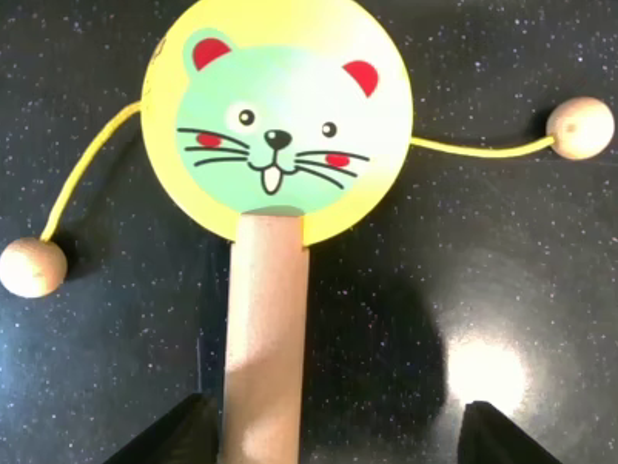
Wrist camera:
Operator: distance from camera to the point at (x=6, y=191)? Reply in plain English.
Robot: Close to 112 mm.
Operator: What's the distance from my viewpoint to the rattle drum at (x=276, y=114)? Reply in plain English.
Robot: Close to 103 mm.
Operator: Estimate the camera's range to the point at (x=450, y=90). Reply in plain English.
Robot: 107 mm.
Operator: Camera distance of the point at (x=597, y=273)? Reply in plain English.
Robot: It's roughly 110 mm from the lens.
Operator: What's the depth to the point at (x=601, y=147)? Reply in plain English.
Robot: Approximately 105 mm.
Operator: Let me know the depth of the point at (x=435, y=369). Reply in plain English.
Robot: It's roughly 114 mm from the lens.
